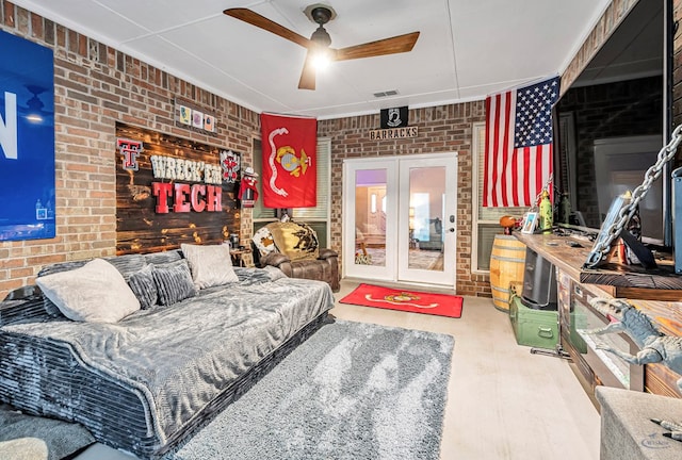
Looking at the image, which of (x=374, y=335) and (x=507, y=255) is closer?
(x=374, y=335)

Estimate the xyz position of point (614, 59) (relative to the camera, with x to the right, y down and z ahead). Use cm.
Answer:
(149, -93, 175)

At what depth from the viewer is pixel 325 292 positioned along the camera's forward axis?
10.4 feet

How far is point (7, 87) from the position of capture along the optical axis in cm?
224

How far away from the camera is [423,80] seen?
3.74m

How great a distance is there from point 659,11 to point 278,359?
9.33 ft

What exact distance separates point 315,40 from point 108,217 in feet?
7.75

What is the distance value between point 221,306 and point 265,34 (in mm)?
2275

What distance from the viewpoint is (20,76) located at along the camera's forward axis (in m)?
2.30

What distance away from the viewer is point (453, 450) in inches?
63.2

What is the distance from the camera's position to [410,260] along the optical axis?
4945 millimetres

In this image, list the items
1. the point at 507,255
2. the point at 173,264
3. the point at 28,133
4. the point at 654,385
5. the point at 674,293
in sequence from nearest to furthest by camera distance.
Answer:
the point at 674,293, the point at 654,385, the point at 28,133, the point at 173,264, the point at 507,255

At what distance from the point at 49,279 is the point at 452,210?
4351 millimetres

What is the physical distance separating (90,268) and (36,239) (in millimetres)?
546

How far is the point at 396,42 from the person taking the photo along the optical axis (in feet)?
7.55

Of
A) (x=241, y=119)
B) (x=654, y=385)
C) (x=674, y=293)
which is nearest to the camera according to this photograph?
(x=674, y=293)

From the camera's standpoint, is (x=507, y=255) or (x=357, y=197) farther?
(x=357, y=197)

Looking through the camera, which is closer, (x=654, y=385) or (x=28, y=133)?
(x=654, y=385)

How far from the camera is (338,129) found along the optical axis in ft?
17.1

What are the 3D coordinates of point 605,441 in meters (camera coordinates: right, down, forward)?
(0.85, 0.68, 1.03)

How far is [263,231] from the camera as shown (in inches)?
177

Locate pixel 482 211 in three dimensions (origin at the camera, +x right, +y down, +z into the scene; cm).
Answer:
(197, -26, 448)

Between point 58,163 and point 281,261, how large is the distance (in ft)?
7.40
